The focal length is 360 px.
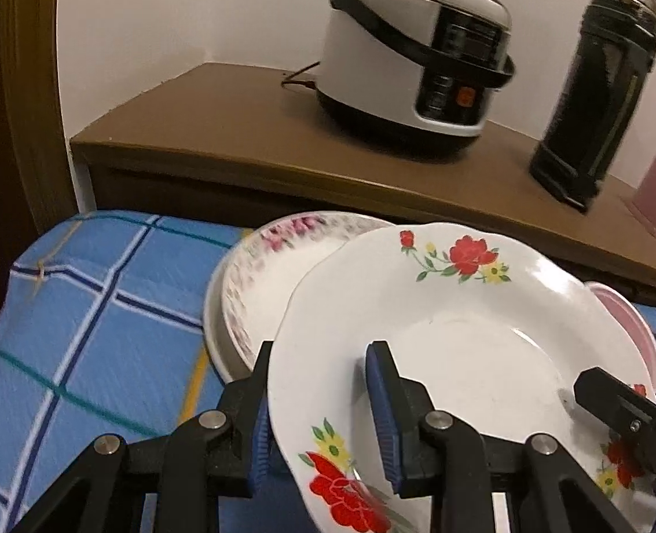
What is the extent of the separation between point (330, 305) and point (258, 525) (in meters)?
0.115

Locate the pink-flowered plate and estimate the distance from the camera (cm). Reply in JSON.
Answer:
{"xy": [272, 267], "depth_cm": 24.6}

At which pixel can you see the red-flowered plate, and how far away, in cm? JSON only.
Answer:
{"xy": [463, 336], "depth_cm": 15.4}

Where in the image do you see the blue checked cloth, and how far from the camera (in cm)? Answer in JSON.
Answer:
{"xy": [87, 325], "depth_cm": 18.8}

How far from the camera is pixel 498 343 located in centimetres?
15.5

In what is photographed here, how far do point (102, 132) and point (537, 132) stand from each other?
2.538 feet

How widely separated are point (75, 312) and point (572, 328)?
0.969ft

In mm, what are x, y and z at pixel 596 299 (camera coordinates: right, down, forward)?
(143, 18, 149)

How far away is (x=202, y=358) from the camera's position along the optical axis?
0.197 metres

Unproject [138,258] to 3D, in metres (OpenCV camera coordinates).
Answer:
(-0.141, -0.005, 0.237)

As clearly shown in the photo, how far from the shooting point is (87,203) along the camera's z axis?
323mm

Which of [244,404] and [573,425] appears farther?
[573,425]

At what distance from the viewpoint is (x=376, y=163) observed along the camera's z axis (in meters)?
0.335

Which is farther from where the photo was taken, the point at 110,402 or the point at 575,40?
the point at 575,40

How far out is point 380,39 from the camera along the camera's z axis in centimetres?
27.8

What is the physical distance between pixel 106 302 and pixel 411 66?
1.055 feet

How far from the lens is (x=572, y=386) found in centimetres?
14.0

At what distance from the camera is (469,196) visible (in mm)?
326

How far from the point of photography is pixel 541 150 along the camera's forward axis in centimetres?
41.3
